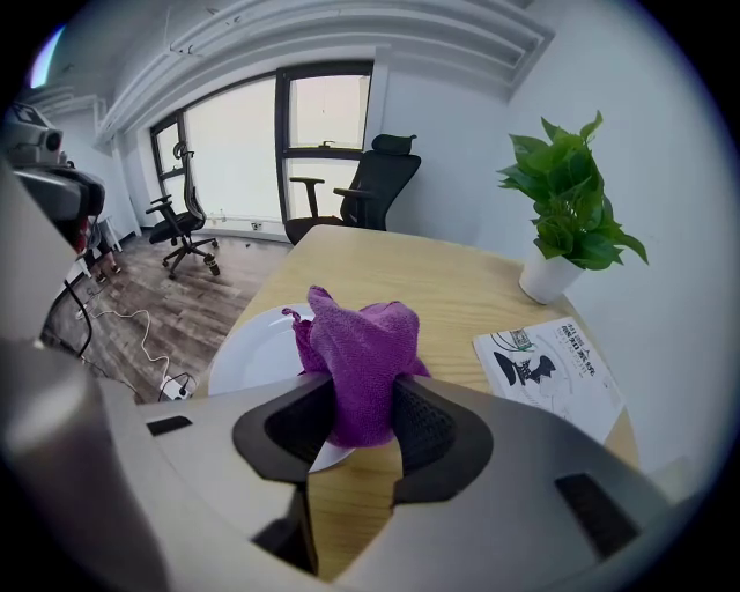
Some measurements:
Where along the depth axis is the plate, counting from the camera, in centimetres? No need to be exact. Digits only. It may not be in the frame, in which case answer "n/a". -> 15
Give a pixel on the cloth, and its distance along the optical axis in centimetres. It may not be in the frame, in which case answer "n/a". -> [361, 348], 9 centimetres
